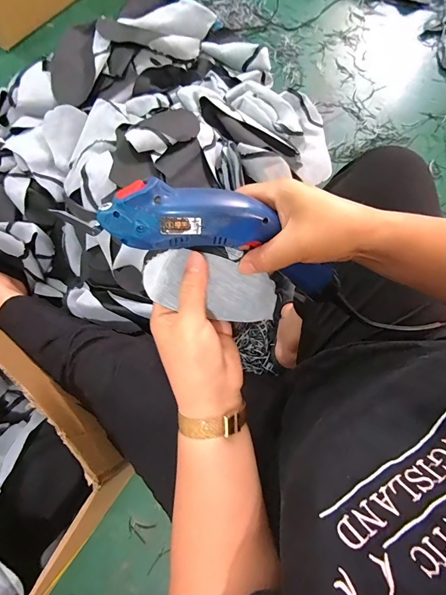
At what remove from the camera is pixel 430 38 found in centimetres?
103.3

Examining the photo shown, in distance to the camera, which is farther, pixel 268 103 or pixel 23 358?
pixel 268 103

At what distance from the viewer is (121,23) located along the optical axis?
93.0 cm

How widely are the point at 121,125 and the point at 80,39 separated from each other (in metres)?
0.399

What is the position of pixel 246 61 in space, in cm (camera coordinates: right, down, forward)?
(6.3, -65.9, 90.1)

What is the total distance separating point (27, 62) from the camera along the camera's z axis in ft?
3.272

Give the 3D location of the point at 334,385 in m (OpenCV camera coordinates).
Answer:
(0.103, 0.081, 0.309)

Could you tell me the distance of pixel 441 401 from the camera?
21.4cm

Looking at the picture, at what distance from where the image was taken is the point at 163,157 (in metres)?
0.674

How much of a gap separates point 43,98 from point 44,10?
506 millimetres

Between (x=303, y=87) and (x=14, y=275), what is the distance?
3.092 feet

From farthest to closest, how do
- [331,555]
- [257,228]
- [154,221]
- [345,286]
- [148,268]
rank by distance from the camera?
[345,286], [148,268], [257,228], [154,221], [331,555]

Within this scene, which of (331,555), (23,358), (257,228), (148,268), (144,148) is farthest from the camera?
(144,148)

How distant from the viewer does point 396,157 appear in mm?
452

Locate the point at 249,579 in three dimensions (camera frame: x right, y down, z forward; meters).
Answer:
(0.018, 0.196, 0.234)

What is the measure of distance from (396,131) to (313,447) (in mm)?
991

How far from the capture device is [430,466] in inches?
8.07

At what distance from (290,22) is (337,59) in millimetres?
214

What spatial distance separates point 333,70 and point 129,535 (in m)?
1.324

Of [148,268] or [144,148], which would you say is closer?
[148,268]

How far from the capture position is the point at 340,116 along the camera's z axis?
3.108ft

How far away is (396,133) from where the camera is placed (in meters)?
0.932
